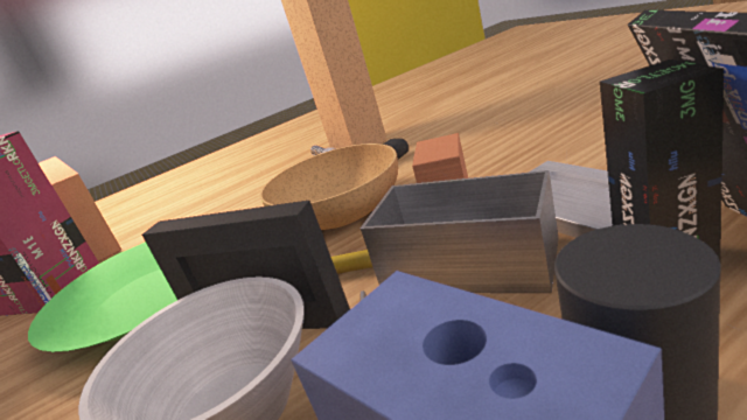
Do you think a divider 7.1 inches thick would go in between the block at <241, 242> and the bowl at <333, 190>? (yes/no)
no
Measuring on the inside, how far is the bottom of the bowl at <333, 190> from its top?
~1.8 inches
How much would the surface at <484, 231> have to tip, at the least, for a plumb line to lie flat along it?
~0°
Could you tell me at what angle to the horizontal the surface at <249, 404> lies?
~64°
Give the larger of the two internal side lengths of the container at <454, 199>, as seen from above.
~4.7 inches
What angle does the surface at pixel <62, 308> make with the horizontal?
~32°
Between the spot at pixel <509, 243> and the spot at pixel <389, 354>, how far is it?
~5.7 inches
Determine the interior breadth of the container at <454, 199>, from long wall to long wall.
~2.5 inches
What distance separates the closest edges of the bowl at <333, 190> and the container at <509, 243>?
~2.0 inches
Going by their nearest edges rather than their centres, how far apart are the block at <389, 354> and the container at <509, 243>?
~3.1 inches
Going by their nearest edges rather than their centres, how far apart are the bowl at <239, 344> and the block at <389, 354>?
~1.2 inches
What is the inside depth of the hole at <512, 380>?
~0.3 inches
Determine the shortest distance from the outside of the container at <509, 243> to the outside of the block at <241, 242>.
~1.1 inches
